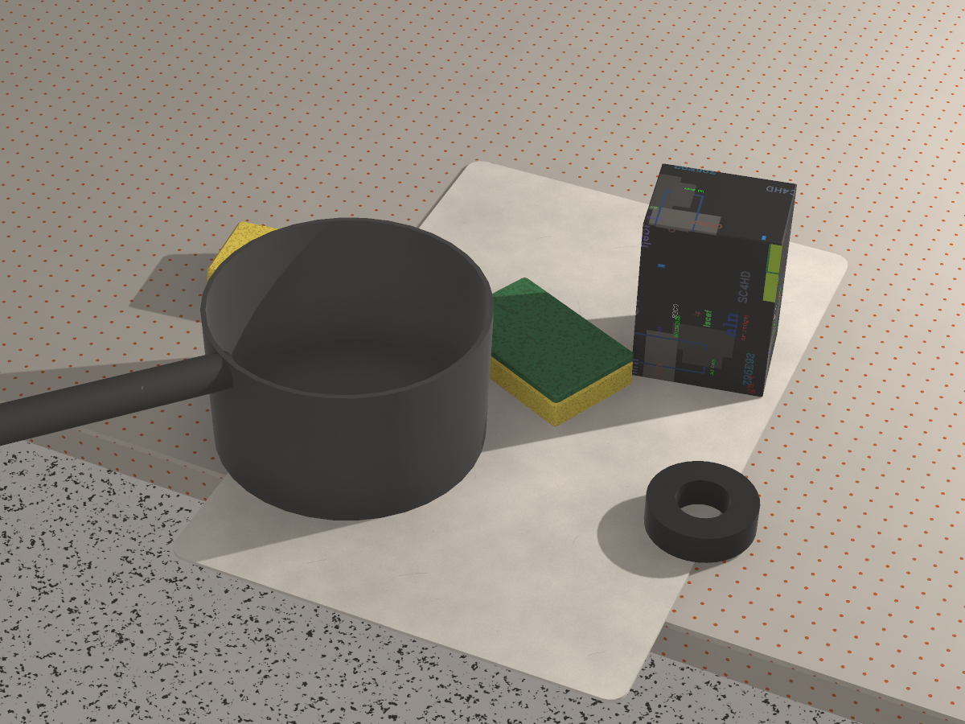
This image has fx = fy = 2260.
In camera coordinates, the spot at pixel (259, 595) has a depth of 7.8 ft.
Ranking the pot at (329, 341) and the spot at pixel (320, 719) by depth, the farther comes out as the spot at pixel (320, 719).
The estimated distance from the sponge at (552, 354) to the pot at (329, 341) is 0.5 ft.
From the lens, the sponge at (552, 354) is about 4.6 ft away.
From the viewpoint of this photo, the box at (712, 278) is 4.4 ft away.
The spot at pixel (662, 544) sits 4.2 ft from the camera.
